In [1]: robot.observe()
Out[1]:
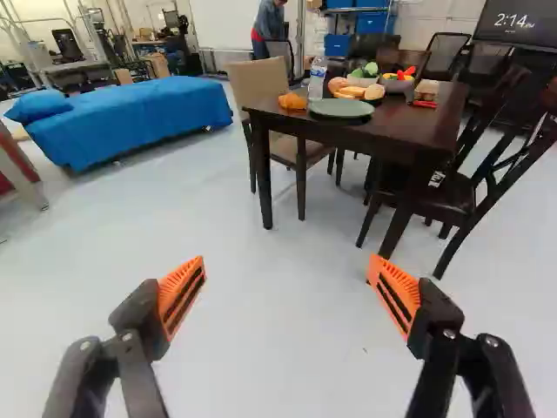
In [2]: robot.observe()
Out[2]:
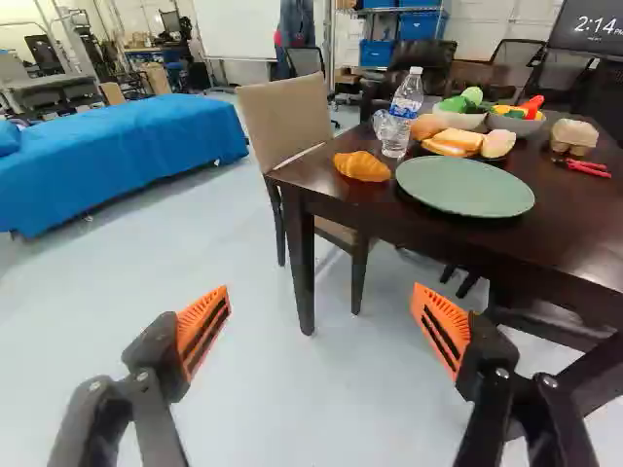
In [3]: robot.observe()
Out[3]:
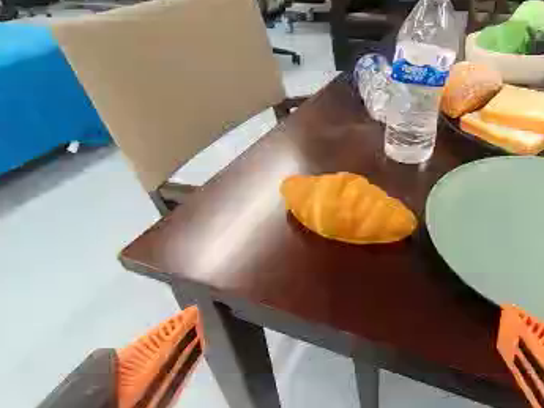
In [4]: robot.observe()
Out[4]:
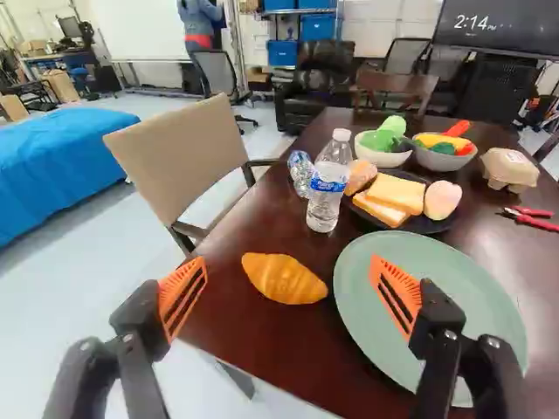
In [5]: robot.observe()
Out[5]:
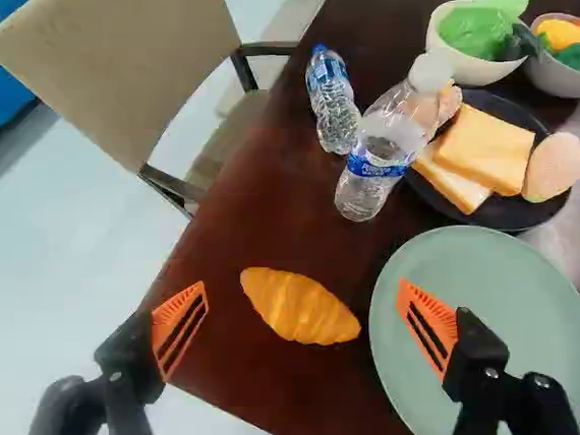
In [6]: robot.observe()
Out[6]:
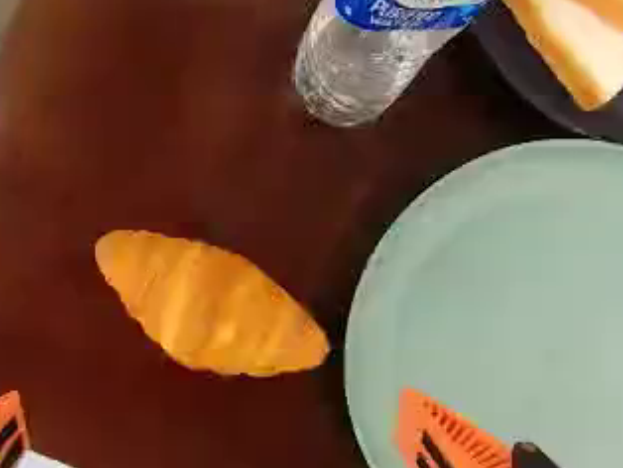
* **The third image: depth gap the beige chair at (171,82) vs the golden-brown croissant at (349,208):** 19 inches
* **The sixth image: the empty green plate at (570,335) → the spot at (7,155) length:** 14 inches
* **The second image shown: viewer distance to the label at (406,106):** 21 inches
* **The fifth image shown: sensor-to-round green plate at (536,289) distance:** 11 inches
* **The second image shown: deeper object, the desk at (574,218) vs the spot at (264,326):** the spot at (264,326)
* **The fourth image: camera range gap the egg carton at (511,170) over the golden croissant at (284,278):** 8 inches
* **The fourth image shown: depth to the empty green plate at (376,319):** 12 inches
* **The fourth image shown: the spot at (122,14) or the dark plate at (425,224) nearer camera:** the dark plate at (425,224)
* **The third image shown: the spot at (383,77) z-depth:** 22 inches
